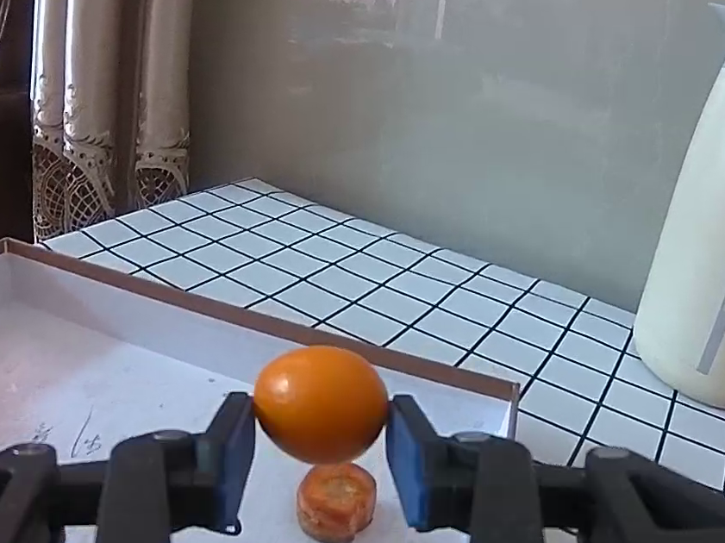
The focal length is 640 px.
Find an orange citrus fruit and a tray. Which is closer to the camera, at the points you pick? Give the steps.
Orange citrus fruit: at (320, 396), depth ≈ 13.6 cm
Tray: at (71, 354), depth ≈ 36.4 cm
Comparison: 13.6 < 36.4
Answer: orange citrus fruit
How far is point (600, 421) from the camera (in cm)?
36.3
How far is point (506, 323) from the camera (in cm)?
46.9
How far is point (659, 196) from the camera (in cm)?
48.6
